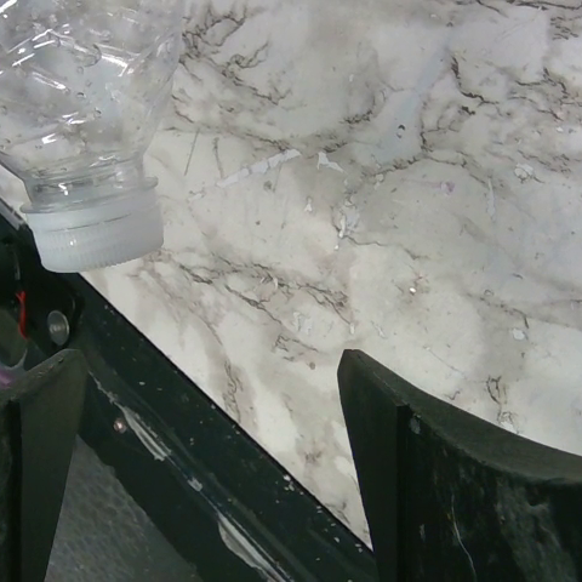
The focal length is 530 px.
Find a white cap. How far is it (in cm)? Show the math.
Position in the image: (95, 237)
Edge pixels: (35, 241), (161, 223)
Span in the image = sqrt((161 - 35)^2 + (241 - 223)^2) = 127 px
Real span ≈ 2.9 cm
Depth = focal length * real span / span in the image = 530 * 2.9 / 127 = 12.1 cm
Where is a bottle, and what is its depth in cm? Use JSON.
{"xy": [45, 72], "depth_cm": 10.0}
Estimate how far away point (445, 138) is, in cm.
25.1
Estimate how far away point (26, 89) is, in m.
0.101
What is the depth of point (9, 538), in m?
0.096
